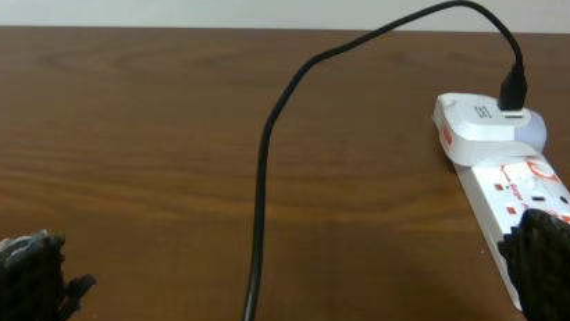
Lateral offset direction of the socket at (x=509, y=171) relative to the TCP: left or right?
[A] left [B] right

B

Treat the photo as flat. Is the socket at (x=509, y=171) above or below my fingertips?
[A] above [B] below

A

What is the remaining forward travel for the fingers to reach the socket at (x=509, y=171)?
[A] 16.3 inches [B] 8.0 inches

B

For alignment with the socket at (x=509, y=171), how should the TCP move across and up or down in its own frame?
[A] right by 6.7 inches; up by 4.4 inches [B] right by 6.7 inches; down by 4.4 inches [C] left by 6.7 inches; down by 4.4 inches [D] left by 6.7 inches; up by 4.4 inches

B

